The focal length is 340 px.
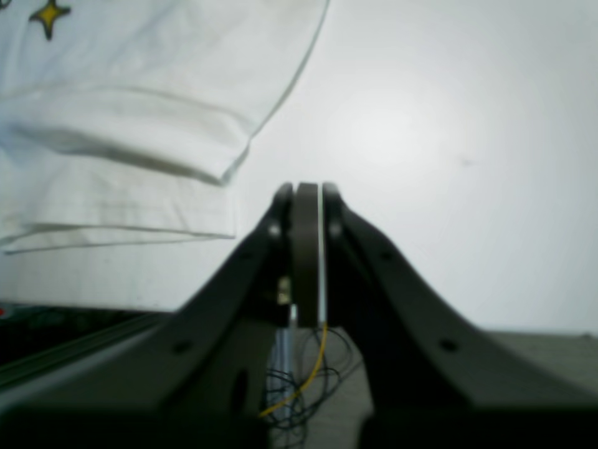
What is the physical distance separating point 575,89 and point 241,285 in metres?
0.180

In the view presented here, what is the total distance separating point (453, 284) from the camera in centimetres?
16.9

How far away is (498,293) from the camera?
164 millimetres

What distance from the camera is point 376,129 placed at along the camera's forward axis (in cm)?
17.6

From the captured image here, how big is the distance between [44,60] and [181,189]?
128mm

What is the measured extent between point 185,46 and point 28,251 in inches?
6.53

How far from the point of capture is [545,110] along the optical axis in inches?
6.16

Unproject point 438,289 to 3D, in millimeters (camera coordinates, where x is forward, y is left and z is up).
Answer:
(170, -72, -33)

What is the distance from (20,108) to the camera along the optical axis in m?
0.208

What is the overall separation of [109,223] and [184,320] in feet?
0.573

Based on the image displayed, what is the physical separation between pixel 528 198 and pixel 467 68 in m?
0.071

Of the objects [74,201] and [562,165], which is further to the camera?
[74,201]

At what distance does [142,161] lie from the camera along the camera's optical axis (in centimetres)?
20.5

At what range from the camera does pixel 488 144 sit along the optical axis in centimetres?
16.3

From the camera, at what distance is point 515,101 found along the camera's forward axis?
160 millimetres

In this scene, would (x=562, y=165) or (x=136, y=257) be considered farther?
(x=136, y=257)

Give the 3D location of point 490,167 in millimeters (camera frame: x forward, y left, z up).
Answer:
(163, -95, 28)

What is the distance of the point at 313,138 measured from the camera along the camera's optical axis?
184 millimetres

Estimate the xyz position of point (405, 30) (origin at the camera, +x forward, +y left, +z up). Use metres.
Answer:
(0.171, -0.055, 0.099)

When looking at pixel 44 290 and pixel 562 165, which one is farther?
pixel 44 290

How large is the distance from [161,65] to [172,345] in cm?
19.2
